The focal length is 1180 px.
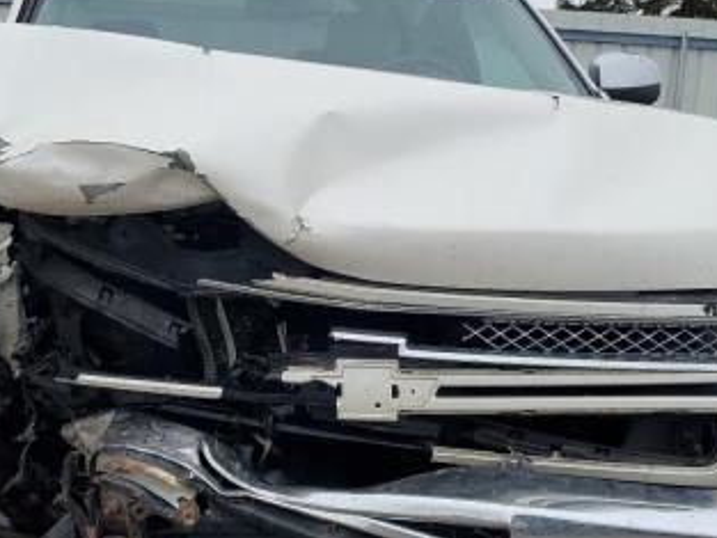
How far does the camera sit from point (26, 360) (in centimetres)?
258

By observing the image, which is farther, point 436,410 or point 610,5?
point 610,5

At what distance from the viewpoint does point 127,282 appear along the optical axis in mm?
2530

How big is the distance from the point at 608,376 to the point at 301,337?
619 mm

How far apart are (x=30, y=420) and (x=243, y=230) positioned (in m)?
0.87

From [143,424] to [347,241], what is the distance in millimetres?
592

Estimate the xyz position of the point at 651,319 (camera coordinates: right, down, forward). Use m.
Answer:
(0.57, 0.10, 2.34)

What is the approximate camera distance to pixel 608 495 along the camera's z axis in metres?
2.29

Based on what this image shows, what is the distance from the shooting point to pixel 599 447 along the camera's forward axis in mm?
2463

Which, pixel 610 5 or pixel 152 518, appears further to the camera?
pixel 610 5

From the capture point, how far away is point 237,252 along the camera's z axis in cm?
240

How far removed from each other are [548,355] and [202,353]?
71 centimetres

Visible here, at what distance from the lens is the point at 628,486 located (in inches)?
92.8

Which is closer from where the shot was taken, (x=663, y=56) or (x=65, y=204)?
(x=65, y=204)

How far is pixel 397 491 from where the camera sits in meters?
2.30

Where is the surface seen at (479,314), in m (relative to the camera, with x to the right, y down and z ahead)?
(0.24, 0.09, 2.32)

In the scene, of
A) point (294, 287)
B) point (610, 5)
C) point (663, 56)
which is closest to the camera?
point (294, 287)

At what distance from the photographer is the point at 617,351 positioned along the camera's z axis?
237cm

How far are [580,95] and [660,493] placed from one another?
1743 mm

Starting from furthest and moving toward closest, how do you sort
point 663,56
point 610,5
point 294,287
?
point 610,5
point 663,56
point 294,287

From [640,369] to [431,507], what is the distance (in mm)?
500

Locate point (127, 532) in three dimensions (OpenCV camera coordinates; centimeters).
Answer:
(-47, 54, 236)

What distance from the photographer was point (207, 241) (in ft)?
8.05
